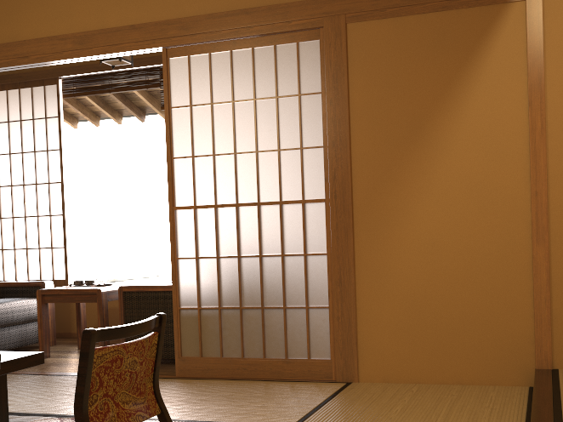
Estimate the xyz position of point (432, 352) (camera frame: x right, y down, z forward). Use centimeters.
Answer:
(80, 75, 392)

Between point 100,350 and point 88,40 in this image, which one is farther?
point 88,40

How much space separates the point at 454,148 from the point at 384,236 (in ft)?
1.91

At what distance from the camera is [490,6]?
387 centimetres

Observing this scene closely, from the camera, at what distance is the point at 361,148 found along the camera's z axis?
4073mm

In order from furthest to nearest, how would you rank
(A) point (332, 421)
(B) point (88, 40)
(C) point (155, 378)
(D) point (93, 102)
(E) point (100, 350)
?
(D) point (93, 102) > (B) point (88, 40) > (A) point (332, 421) > (C) point (155, 378) > (E) point (100, 350)

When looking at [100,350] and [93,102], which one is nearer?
[100,350]

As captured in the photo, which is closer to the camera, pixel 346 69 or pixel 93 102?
pixel 346 69

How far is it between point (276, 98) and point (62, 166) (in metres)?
3.08

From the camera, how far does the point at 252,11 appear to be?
428 cm

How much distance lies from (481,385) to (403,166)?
1.21 metres

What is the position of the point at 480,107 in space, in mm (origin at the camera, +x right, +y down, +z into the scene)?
(1014, -526, 3874)

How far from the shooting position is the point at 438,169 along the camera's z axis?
12.9 feet

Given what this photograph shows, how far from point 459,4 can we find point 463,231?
3.80 feet

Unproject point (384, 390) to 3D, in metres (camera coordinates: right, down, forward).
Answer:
(0.53, 0.92, 3.82)

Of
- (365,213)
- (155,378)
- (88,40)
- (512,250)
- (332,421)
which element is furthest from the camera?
(88,40)

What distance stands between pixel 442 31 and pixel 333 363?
72.9 inches

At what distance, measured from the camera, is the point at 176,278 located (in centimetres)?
445

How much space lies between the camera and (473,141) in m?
3.88

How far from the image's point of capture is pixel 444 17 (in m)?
3.95

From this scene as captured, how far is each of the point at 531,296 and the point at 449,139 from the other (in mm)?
903

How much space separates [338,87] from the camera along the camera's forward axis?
4.12 m

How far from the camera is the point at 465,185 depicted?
3888mm
